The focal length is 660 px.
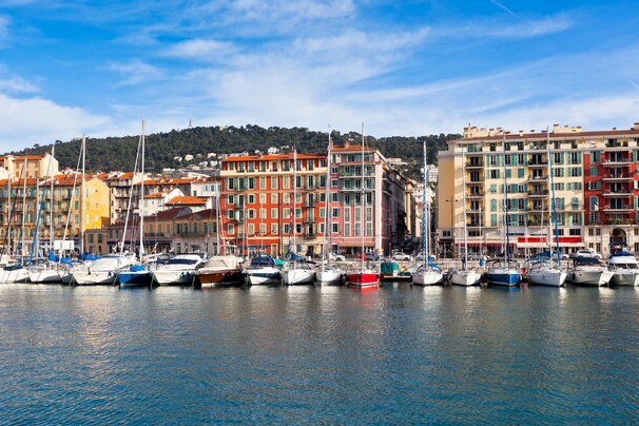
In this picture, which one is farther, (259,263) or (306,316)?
(259,263)

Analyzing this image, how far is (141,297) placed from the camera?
5680 cm

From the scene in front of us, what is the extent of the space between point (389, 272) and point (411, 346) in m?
39.1

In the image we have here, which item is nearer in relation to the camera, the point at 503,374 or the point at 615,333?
the point at 503,374

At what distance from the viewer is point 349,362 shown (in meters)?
30.5

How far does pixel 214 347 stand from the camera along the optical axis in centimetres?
3369

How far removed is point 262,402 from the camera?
79.8ft

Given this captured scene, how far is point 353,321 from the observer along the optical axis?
42555 millimetres

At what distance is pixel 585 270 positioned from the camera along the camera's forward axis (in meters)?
67.0

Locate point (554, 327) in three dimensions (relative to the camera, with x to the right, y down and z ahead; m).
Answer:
(14.05, 6.86, 39.69)

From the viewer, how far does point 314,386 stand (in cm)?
2631

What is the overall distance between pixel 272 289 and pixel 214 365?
35.2 m

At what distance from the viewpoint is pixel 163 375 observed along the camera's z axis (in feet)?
92.2

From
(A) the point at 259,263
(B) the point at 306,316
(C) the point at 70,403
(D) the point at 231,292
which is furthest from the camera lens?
(A) the point at 259,263

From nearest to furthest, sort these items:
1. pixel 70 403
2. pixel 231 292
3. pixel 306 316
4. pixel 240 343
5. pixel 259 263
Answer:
pixel 70 403 < pixel 240 343 < pixel 306 316 < pixel 231 292 < pixel 259 263

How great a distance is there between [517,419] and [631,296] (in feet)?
130

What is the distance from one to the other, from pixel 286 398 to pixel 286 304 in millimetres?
26678

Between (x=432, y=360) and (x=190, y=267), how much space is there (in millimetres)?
43795

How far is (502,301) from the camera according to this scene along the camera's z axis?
2126 inches

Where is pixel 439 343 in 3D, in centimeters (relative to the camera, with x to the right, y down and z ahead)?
(631, 687, 3495)

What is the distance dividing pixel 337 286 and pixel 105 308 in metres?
26.0

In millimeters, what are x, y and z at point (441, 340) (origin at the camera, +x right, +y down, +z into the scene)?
(6589, 6877, 35860)

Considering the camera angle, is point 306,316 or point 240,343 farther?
point 306,316
